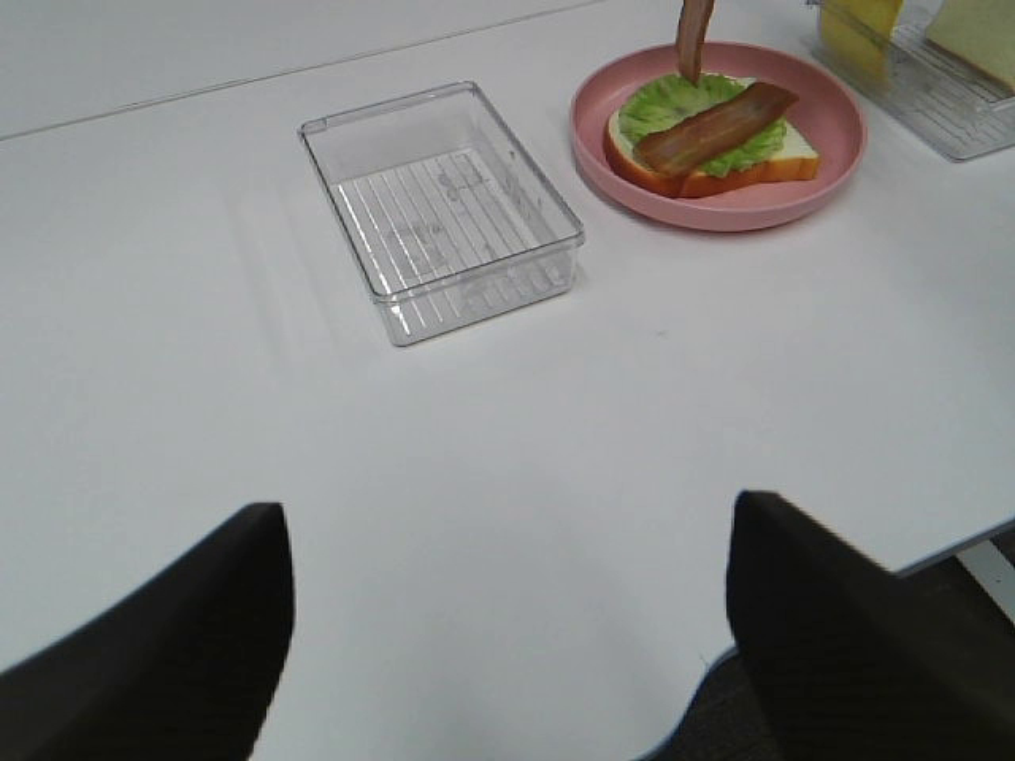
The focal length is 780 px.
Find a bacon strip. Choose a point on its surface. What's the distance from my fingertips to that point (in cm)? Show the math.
Where the fingertips would meet: at (504, 551), depth ~ 12.1 cm
Bacon strip: at (677, 149), depth ~ 54.1 cm
Ahead = object depth - fingertip depth = 54.1 - 12.1 = 42.0 cm
Right of the fingertips ~ 11.9 cm
Down from the fingertips ~ -16.7 cm
Straight-line distance = sqrt(ahead**2 + right**2 + down**2) = sqrt(42.0**2 + 11.9**2 + (-16.7)**2) = 46.7 cm
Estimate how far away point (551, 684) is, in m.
0.345
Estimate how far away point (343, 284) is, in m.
0.512
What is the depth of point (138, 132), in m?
0.630
